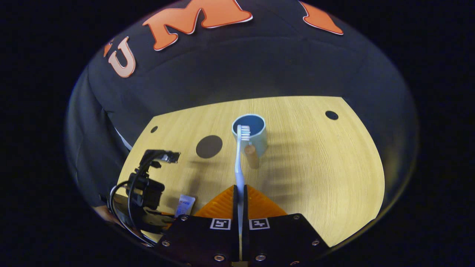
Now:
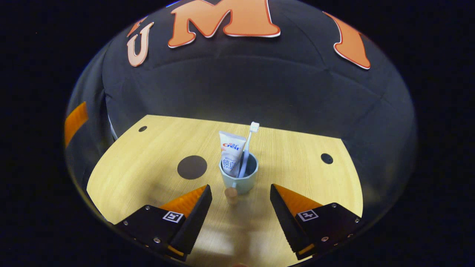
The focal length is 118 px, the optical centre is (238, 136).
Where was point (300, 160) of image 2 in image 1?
[305, 120]
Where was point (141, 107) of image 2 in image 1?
[146, 111]
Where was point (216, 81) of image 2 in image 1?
[210, 67]
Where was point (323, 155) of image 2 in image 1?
[327, 112]
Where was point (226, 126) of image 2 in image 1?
[231, 104]
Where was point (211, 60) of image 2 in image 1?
[199, 51]
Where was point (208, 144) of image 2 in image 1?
[218, 123]
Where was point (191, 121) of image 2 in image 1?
[197, 109]
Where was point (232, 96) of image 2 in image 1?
[228, 77]
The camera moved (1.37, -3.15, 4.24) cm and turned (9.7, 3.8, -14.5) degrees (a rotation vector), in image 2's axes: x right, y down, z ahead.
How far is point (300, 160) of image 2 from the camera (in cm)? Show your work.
Same point in image 1: (305, 120)
Lens distortion: too large to triangulate
Depth ≈ 34.4 cm
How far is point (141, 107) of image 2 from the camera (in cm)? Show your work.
Same point in image 1: (146, 111)
Lens distortion: too large to triangulate
Depth ≈ 60.7 cm
